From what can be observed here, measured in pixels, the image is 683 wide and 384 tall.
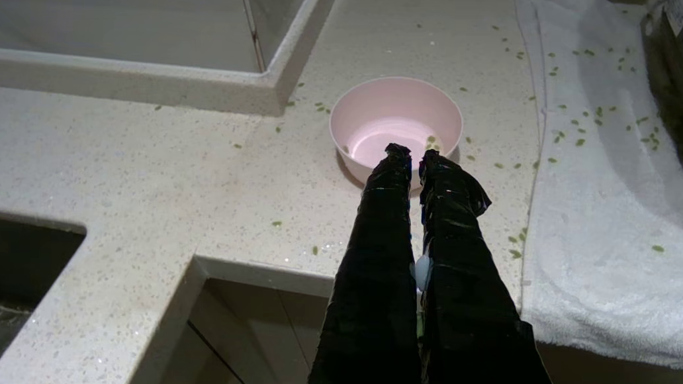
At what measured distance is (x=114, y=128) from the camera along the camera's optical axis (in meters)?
0.471

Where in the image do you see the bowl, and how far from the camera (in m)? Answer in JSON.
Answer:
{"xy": [396, 116], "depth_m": 0.452}

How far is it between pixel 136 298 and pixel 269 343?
0.660ft

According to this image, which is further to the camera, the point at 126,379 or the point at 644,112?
the point at 644,112

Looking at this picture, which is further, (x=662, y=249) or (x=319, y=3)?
(x=319, y=3)

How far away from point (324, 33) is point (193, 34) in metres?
0.201

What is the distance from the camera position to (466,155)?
0.429 m

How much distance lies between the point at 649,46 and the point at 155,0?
0.561m

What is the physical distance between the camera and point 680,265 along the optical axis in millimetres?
331

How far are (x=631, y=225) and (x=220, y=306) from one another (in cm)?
38.8

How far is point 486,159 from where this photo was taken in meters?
0.425

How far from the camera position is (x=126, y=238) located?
0.386 meters

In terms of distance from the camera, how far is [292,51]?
0.487m

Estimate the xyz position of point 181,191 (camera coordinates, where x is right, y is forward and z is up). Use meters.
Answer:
(-0.151, 0.413, 0.000)

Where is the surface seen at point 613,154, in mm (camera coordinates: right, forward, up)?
(274, 412, 38)

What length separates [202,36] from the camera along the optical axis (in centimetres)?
43.0

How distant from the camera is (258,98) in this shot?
45.7cm

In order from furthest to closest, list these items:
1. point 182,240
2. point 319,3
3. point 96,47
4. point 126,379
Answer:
point 319,3, point 96,47, point 182,240, point 126,379
